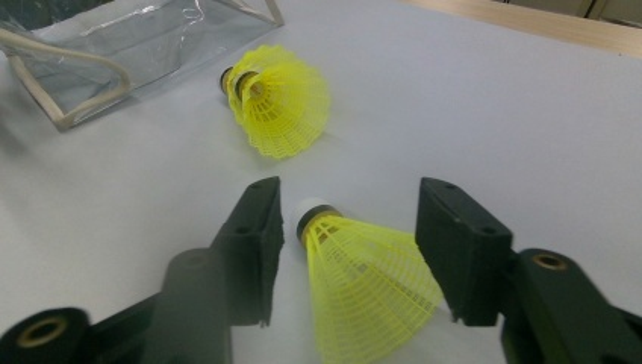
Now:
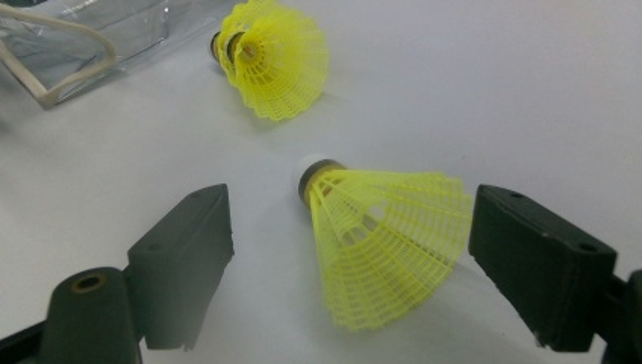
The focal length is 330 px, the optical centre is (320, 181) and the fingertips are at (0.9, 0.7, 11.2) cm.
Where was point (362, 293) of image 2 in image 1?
[350, 333]
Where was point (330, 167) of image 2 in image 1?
[327, 213]
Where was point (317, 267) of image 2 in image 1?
[309, 307]
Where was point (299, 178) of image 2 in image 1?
[297, 220]
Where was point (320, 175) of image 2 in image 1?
[317, 220]
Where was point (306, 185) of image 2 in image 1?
[304, 228]
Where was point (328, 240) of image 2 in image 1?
[321, 281]
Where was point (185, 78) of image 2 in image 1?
[194, 108]
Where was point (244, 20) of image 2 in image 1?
[253, 61]
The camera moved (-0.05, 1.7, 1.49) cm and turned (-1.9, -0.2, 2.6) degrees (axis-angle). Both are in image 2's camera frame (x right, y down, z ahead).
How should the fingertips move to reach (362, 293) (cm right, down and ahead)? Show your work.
Match in image 1: (350, 333)
Lens distortion: small
Corrected for the turn = (350, 333) rotated by (1.9, 0.2, -2.6) degrees = (357, 318)
Disparity in y = 318 - 293 = 25 px
Pixels from centre = 318 - 181 = 137 px
Depth = (focal length · move down - pixels from centre · move ahead) / disparity = (330 · 1.7 - 137 · 1.49) / 25 = (561 - 204.13) / 25 = 356.87 / 25 = 14.3 cm
Right of the camera = (x - centre x) · depth / focal length = (362 - 320) · 14.3 / 330 = 1.8 cm
Down from the camera = (y - centre y) · depth / focal length = (293 - 181) · 14.3 / 330 = 4.9 cm
From the fingertips = (right, down, depth) - fingertips = (1.8, 4.9, 14.3) - (0.9, 0.7, 11.2) = (0.9, 4.2, 3.1) cm
Between the fingers? no
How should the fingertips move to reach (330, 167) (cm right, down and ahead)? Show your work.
Match in image 1: (327, 213)
Lens distortion: small
Corrected for the turn = (327, 213) rotated by (1.9, 0.2, -2.6) degrees = (329, 202)
Disparity in y = 202 - 167 = 35 px
Pixels from centre = 202 - 181 = 21 px
Depth = (focal length · move down - pixels from centre · move ahead) / disparity = (330 · 1.7 - 21 · 1.49) / 35 = (561 - 31.29) / 35 = 529.71 / 35 = 15.1 cm
Right of the camera = (x - centre x) · depth / focal length = (330 - 320) · 15.1 / 330 = 0.5 cm
Down from the camera = (y - centre y) · depth / focal length = (167 - 181) · 15.1 / 330 = -0.6 cm
From the fingertips = (right, down, depth) - fingertips = (0.5, -0.6, 15.1) - (0.9, 0.7, 11.2) = (-0.4, -1.3, 3.9) cm
Between the fingers? no
